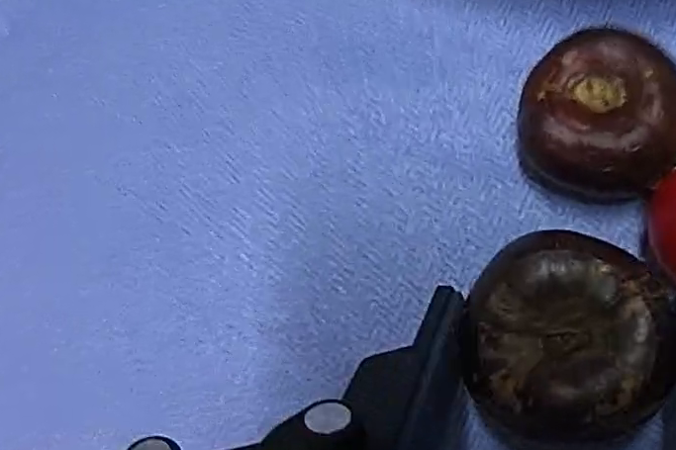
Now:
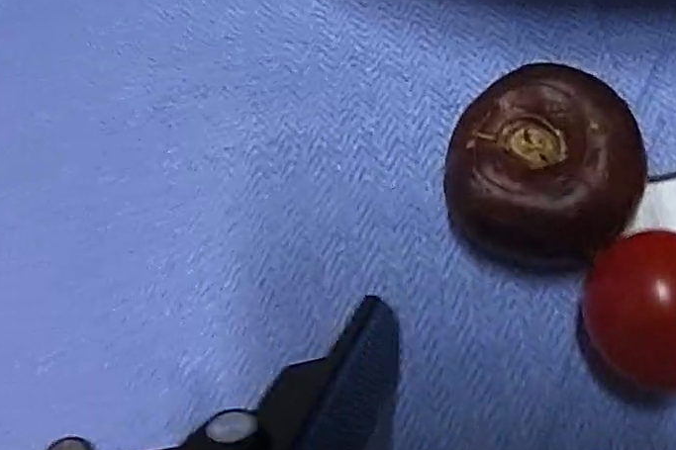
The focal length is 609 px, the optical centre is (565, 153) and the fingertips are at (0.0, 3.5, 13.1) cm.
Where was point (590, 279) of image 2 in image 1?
[651, 207]
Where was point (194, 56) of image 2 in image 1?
[262, 43]
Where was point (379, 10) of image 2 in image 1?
out of view
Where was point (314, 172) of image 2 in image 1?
[393, 135]
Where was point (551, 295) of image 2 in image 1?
[616, 227]
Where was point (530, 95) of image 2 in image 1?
[589, 52]
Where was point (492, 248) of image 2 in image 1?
[564, 185]
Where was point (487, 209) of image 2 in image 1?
[560, 149]
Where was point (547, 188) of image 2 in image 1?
[612, 128]
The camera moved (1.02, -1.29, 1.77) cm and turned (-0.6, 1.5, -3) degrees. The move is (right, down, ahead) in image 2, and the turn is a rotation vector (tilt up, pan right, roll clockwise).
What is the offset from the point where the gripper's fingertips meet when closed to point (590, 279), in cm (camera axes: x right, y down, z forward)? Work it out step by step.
Same point in image 1: (651, 207)
Lens distortion: small
Without the rotation = (651, 207) rotated by (0.6, -1.5, 3) degrees = (632, 204)
Shift in y = 204 - 279 = -75 px
Pixels from centre = 204 - 153 = 51 px
Depth = (focal length × move down - pixels from centre × move ahead) / shift = (609 × (-1.29) - 51 × 1.77) / (-75) = (-785.61 - 90.27) / (-75) = -875.88 / (-75) = 11.7 cm
Right of the camera = (x - centre x) × depth / focal length = (590 - 565) × 11.7 / 609 = 0.5 cm
Down from the camera = (y - centre y) × depth / focal length = (279 - 153) × 11.7 / 609 = 2.4 cm
Offset = (right, down, depth) - fingertips = (0.5, 2.4, 11.7) - (0.0, 3.5, 13.1) = (0.5, -1.1, -1.4) cm
Would the fingertips close on that exact spot? maybe
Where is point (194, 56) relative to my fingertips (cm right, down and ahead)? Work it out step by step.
Same point in image 1: (262, 43)
Lens distortion: too large to triangulate
Estimated depth ≈ 14.1 cm
Right of the camera ≈ -10.0 cm
Down from the camera ≈ -2.6 cm
Offset = (right, down, depth) - fingertips = (-10.0, -2.6, 14.1) - (0.0, 3.5, 13.1) = (-10.0, -6.1, 1.0) cm
Would the fingertips close on that exact spot? no
